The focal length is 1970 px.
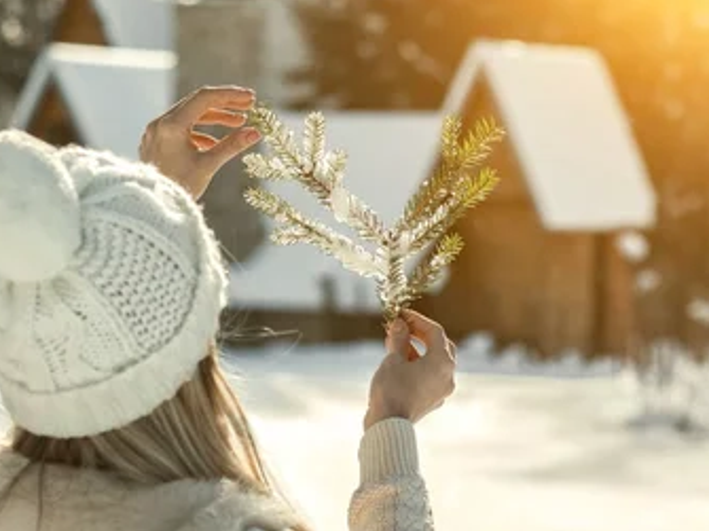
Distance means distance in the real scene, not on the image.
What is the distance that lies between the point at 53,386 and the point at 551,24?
31.1m

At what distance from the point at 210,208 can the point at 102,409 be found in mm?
26074

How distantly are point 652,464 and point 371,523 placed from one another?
1306cm

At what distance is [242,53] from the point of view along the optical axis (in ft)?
97.4

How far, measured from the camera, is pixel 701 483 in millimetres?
14118

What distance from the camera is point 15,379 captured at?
2236mm

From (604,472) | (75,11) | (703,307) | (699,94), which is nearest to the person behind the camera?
(604,472)

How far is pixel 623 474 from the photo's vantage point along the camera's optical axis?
14.6 m

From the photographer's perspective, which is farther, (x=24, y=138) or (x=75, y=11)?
(x=75, y=11)

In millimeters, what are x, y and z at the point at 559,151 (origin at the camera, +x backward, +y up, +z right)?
(-26916, 1560, 2804)

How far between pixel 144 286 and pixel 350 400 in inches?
706

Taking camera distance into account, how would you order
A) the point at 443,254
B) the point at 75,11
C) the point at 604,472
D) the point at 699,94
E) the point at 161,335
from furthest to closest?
the point at 75,11 > the point at 699,94 > the point at 604,472 > the point at 443,254 > the point at 161,335

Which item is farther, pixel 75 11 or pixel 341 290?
pixel 75 11

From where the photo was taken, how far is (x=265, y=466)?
7.79ft

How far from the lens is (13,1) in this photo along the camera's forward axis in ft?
143

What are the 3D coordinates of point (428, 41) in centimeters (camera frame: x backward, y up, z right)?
(-3297, 375, 124)

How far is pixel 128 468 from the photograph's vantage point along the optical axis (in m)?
2.27

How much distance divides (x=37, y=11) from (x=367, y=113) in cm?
1516

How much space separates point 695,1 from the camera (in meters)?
31.9

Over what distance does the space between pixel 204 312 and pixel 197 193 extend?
746 mm

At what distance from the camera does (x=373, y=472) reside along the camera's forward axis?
8.12 feet

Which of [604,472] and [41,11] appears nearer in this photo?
[604,472]

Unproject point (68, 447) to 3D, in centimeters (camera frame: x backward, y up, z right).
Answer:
(-232, -22, -34)
